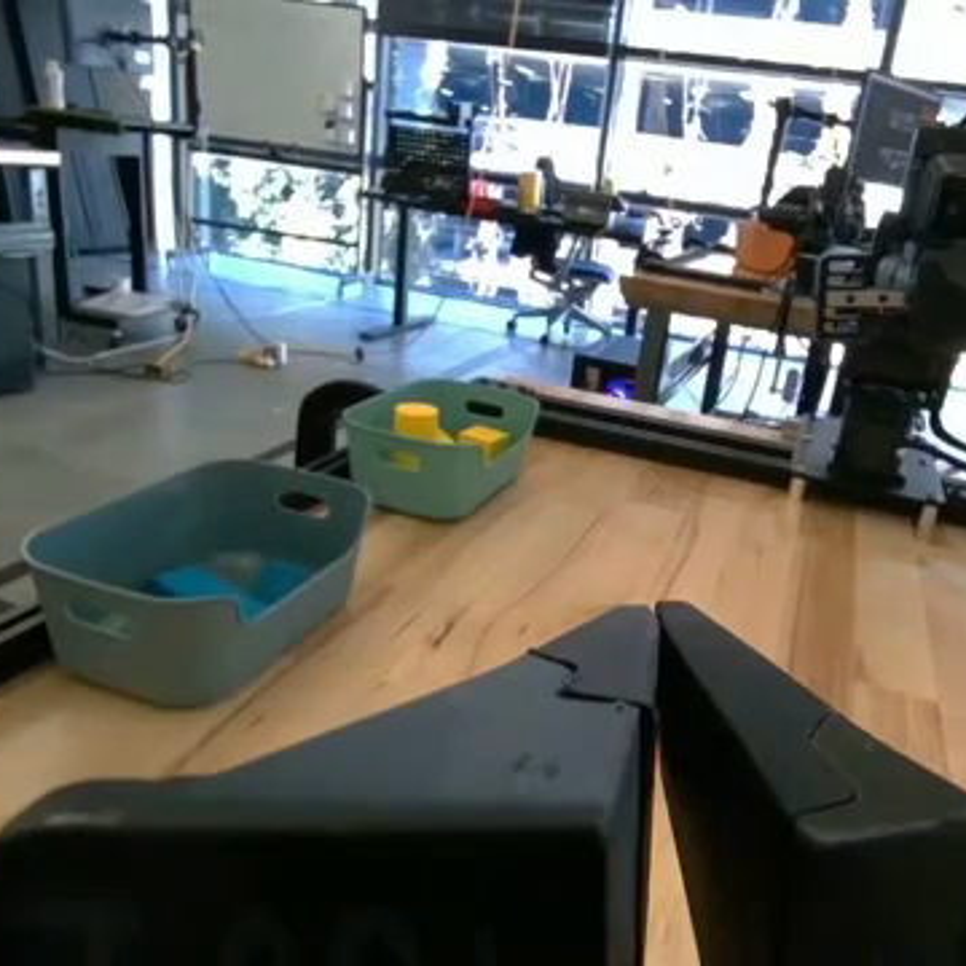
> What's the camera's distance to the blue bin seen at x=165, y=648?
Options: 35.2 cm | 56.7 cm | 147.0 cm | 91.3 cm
35.2 cm
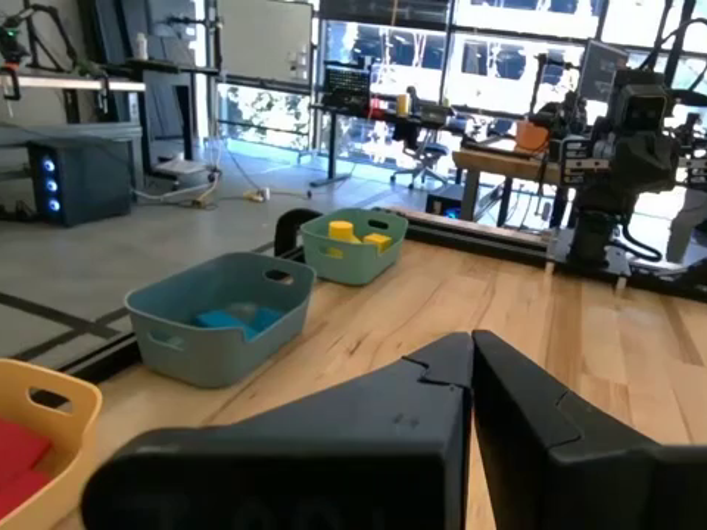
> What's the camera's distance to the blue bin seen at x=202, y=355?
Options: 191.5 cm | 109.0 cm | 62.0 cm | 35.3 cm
35.3 cm
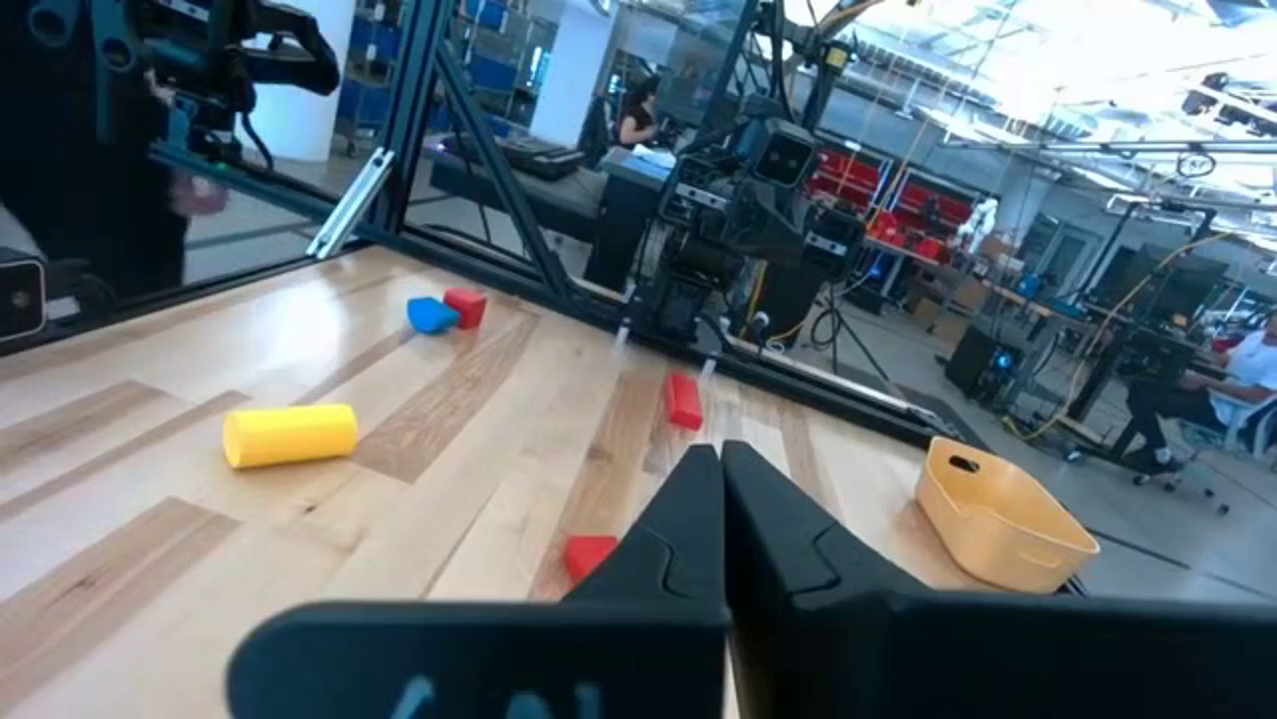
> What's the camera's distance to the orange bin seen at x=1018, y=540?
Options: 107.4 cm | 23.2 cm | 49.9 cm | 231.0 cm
49.9 cm
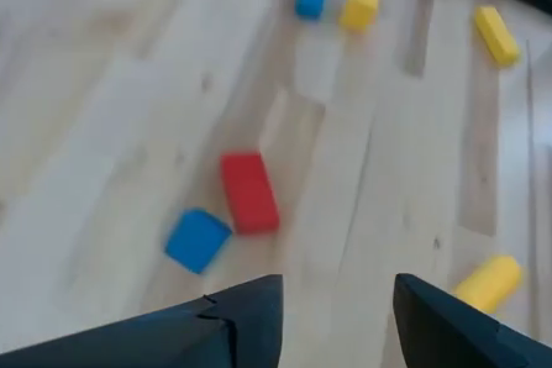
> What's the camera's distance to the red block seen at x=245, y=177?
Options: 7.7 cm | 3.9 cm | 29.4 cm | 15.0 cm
29.4 cm
